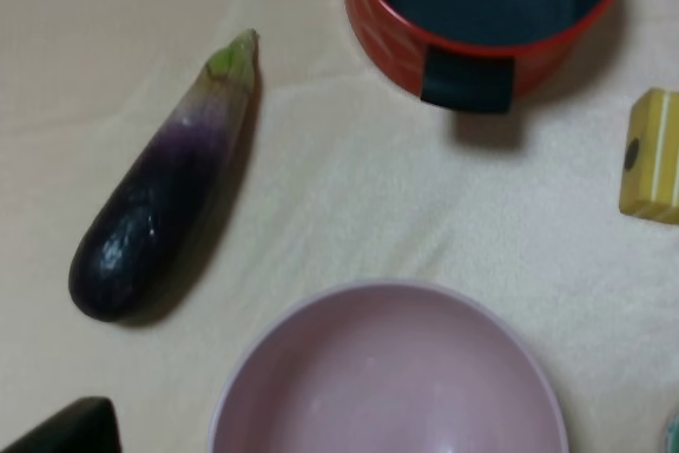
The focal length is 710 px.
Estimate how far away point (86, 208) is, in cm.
38.6
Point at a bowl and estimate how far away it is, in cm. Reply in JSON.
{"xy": [389, 417], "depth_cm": 36.1}
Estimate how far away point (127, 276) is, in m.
0.344
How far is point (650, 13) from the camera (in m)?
0.441
